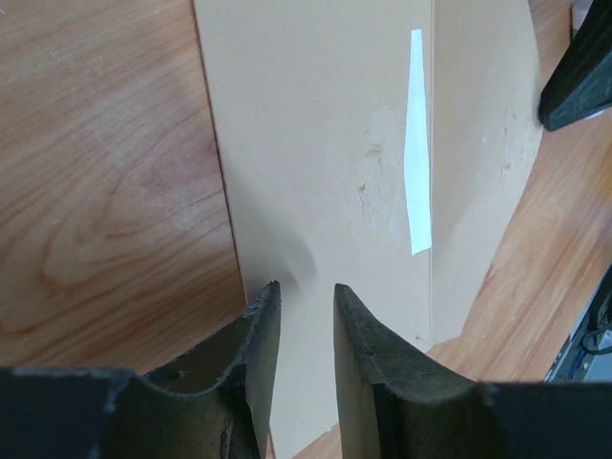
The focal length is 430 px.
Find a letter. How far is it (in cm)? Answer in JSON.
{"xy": [418, 149], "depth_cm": 19.0}
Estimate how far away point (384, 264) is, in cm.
19.3
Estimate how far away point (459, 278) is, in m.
0.245
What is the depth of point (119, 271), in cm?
11.6
